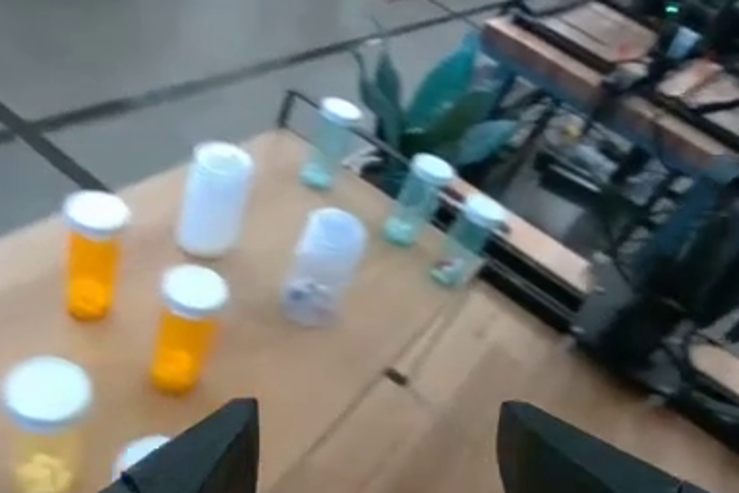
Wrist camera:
### If the white bottle at [219, 174] is the target, which direction of camera turn would correct the aim, left or right?
left

### To measure how far the white bottle at [219, 174] is from the gripper, holding the tape's zero end at the white bottle at [219, 174], which way would the tape run as seen from the camera, left or right?
right

